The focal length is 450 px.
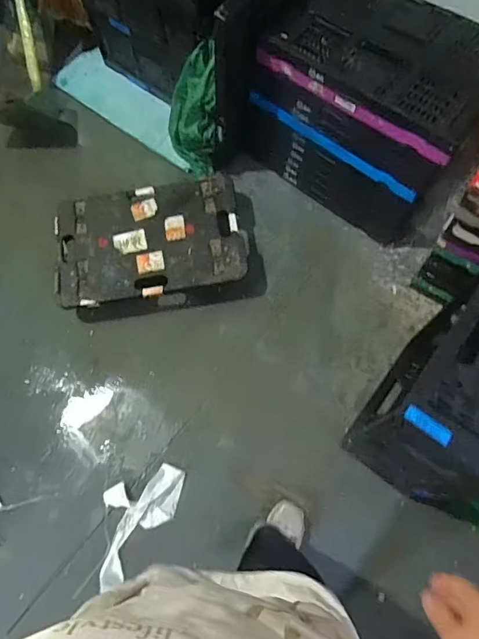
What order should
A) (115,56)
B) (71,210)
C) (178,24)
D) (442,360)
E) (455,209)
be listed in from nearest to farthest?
1. (442,360)
2. (455,209)
3. (178,24)
4. (71,210)
5. (115,56)

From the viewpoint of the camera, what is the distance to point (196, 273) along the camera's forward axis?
1369 mm

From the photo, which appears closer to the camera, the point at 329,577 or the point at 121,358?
the point at 329,577

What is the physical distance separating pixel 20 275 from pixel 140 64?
889 mm

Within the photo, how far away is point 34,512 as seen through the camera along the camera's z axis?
1.271m

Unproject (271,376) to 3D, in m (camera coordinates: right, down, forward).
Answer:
(0.090, 0.163, 1.295)

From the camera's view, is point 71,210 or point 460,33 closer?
point 460,33

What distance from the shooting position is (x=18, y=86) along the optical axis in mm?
1790

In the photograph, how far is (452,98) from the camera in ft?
3.643

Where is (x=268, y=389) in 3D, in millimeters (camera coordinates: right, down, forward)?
(83, 198, 1288)

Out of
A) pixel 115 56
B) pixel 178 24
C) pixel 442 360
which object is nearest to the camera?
pixel 442 360

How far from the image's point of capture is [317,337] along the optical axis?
1.282m

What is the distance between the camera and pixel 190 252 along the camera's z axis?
4.558 ft

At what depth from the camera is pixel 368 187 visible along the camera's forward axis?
1.384 meters

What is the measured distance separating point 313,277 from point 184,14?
2.793 ft

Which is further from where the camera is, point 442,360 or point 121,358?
point 121,358

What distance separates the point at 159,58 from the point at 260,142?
43.4 centimetres

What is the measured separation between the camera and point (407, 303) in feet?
4.680

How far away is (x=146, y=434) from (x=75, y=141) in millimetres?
1204

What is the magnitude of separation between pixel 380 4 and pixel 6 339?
1.439 m

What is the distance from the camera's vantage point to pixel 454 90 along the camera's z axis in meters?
1.114

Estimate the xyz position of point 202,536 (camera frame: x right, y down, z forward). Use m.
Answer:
(-0.099, 0.575, 1.208)

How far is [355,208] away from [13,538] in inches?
54.48
